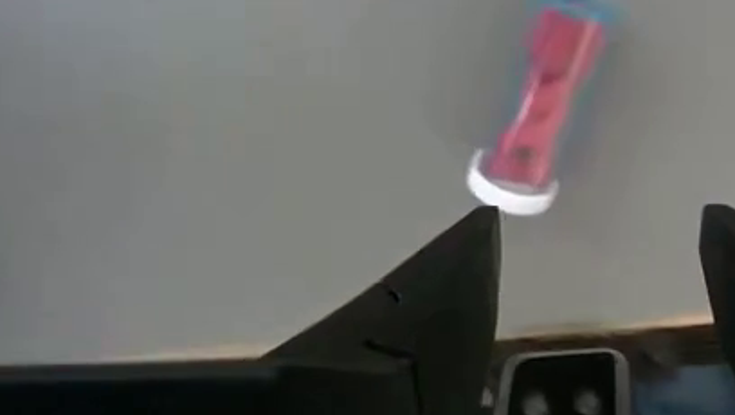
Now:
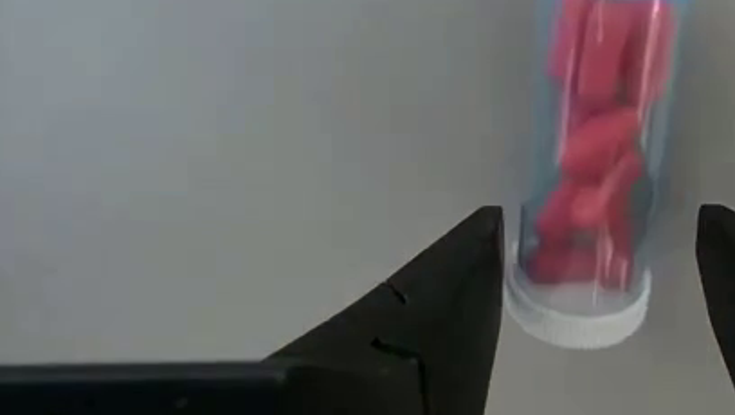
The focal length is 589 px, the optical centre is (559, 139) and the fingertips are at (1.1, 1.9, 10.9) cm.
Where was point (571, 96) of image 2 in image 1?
[537, 71]
